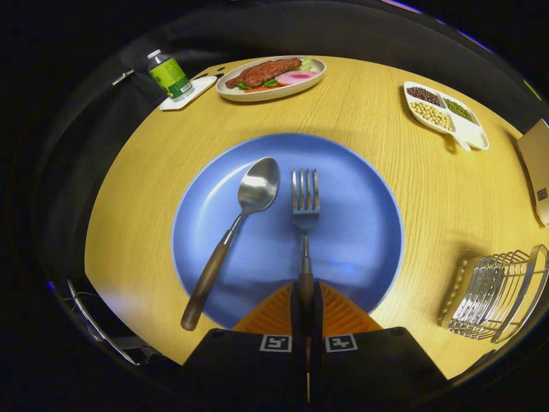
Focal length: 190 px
Query: Distance of the surface at (340, 205) from the lens in cm? Leave out the unit.
Result: 15.5
Query: Give me the range from the camera to the oval cream platter seen at (265, 95). Report lengths in cm. Leave out the unit.
Result: 22.8
Query: Quick one: depth of the white square coaster seen at (189, 93) in cm? Leave out the unit.
Result: 32.9
Query: From this vantage point, how far off is the steel fork seen at (305, 213) in cm? Leave out the unit.
Result: 15.8
Query: What's the camera's distance to the brown wooden handle seen at (207, 281) in cm? Leave out the unit.
Result: 13.8
Query: Under 9 cm from the camera, the white divided dish seen at (447, 114)?
Result: No
